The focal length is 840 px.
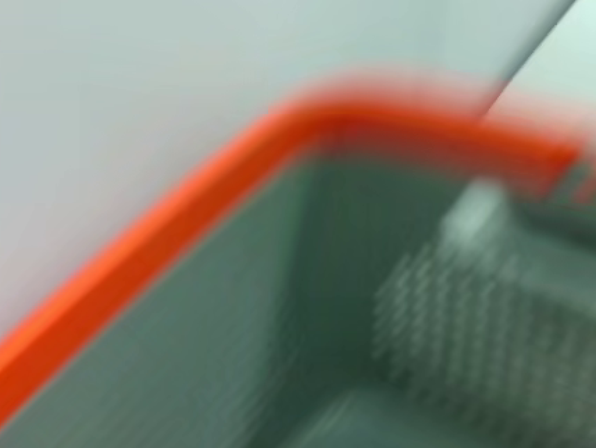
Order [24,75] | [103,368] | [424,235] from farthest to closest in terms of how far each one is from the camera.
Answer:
[424,235], [103,368], [24,75]

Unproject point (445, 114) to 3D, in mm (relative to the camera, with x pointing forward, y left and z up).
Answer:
(347, -60, 45)

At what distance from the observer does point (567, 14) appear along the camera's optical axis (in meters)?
0.72

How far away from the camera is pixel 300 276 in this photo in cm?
40.9

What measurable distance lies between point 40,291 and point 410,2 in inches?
11.10

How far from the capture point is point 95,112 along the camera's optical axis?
30.9 centimetres

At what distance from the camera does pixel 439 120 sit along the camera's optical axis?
0.35 m

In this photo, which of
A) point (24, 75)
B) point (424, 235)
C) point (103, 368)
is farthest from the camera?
point (424, 235)

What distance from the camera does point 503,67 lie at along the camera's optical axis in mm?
665

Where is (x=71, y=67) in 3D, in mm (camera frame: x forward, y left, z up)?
(291, 79, 55)

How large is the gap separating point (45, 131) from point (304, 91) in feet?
0.55

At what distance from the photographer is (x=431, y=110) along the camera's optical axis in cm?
35.0

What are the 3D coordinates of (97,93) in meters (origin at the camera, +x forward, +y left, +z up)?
(0.307, 0.073, 0.048)

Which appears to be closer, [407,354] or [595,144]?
[595,144]

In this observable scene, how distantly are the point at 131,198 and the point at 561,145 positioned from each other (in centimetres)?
17.0

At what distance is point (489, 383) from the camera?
1.367ft

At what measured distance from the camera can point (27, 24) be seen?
0.27 meters

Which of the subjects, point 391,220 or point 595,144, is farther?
point 391,220

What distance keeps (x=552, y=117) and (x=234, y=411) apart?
1.137 ft

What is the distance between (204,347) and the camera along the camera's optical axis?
1.238 ft

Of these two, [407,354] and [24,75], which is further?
[407,354]

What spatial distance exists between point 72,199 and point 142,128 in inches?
1.61

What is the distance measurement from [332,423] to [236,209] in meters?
0.16
